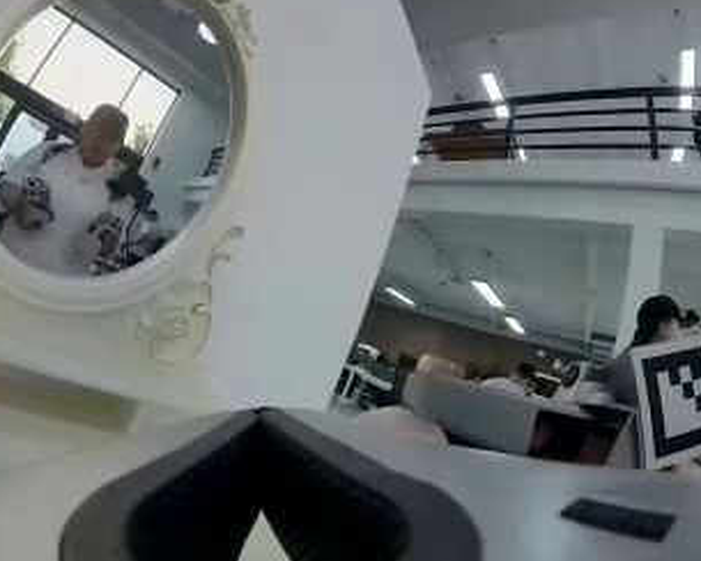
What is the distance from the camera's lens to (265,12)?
1.960 feet

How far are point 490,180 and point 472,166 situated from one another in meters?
0.247

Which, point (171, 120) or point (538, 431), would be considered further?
point (171, 120)

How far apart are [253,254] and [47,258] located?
40.7 cm

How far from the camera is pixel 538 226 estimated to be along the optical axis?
2.982 m

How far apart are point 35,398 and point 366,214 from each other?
0.933m

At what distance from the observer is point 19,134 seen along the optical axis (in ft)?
1.120

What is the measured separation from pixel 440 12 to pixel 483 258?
329.5cm

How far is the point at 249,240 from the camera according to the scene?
702 mm

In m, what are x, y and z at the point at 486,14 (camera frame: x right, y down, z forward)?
(1.901, -3.251, 3.671)

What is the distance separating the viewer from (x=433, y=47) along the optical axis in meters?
4.259

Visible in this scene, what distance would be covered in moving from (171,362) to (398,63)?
1144 millimetres

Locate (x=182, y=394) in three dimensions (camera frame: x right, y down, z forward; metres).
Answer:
(-0.330, 0.243, 0.645)

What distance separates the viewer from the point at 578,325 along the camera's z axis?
572.2 cm

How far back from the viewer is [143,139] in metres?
0.505

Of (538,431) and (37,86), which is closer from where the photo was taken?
(538,431)

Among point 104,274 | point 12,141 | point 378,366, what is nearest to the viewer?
point 12,141

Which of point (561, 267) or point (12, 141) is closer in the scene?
point (12, 141)

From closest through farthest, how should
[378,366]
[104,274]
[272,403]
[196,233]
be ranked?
[104,274]
[196,233]
[272,403]
[378,366]

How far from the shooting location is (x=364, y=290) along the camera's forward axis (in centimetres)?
113.5

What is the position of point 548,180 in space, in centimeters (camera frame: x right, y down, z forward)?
(159.8, -74.1, 262.6)

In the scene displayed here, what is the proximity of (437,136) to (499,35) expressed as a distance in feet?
6.115

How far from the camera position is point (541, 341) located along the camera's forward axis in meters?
6.490
